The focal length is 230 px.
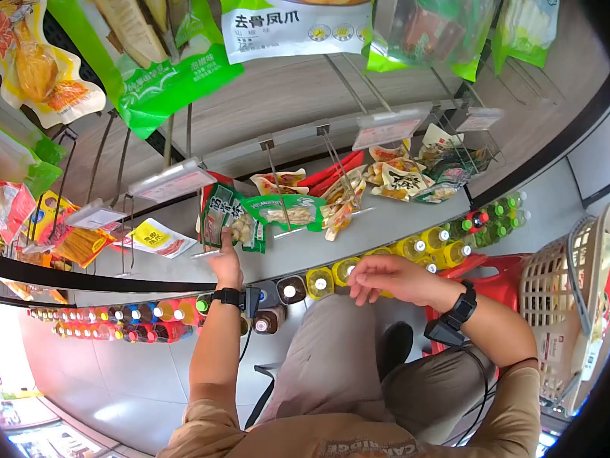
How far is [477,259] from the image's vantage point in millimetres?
658

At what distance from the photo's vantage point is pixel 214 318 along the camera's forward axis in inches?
16.55

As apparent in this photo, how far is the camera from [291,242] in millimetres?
718

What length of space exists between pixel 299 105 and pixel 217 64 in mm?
283

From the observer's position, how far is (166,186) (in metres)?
0.152

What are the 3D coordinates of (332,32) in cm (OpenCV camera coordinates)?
(3.3, -19.1, 16.9)

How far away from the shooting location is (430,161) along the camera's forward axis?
0.576m

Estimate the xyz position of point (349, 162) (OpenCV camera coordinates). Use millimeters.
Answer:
(98, -142, 490)

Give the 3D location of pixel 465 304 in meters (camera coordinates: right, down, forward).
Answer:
(0.245, 0.119, 0.282)

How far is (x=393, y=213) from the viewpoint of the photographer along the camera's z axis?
2.256ft

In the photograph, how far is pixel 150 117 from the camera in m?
0.163

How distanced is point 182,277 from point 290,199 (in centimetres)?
50.3

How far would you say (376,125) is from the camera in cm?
15.0

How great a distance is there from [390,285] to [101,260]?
2.887 feet

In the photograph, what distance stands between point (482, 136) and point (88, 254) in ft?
3.753

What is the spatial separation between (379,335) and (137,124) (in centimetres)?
85.4

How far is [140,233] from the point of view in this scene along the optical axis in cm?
49.1
